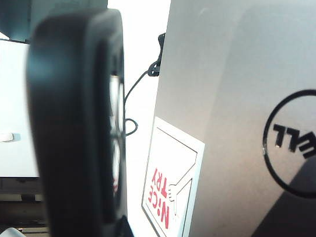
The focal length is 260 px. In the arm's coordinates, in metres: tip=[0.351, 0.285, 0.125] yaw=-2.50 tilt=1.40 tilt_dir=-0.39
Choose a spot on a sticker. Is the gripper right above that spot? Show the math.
Sticker: at (172, 184)
Where the gripper would land: (263, 236)
Gap right in the image ~ -0.085 m
Gap up in the image ~ 0.041 m
Image right, in the arm's axes = (cos(yaw), sin(yaw)) = (cos(-2.50), sin(-2.50)) = (-0.801, -0.598)
Image up, in the arm's axes = (-sin(yaw), cos(yaw)) = (0.598, -0.801)
Move = gap right * image right + gap up * image up = -0.085 * (-0.801, -0.598) + 0.041 * (0.598, -0.801) = (0.093, 0.018) m
Target = tip + move = (0.351, 0.285) + (0.093, 0.018) = (0.444, 0.303) m
Length of the move = sqrt(0.093**2 + 0.018**2) = 0.095 m
Lined up (within 0.02 m)? 0.095 >= 0.02, so no
